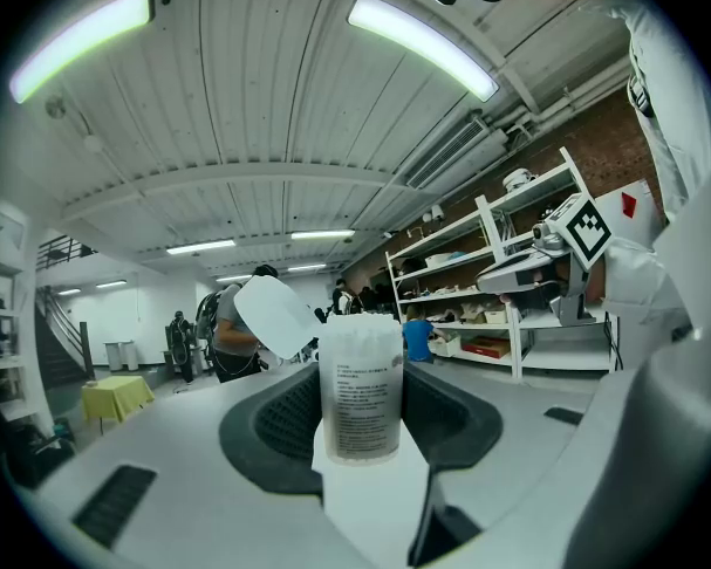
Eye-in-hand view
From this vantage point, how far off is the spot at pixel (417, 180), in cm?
Close to 237.7cm.
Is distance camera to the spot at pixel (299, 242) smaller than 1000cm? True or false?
true
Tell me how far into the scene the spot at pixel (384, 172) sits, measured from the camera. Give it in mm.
Its depth is about 2443mm.
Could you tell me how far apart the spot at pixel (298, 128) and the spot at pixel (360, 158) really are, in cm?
Around 93.9cm.
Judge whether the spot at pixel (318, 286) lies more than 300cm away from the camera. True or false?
true
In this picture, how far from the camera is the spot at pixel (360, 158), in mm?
Depth: 2083mm.
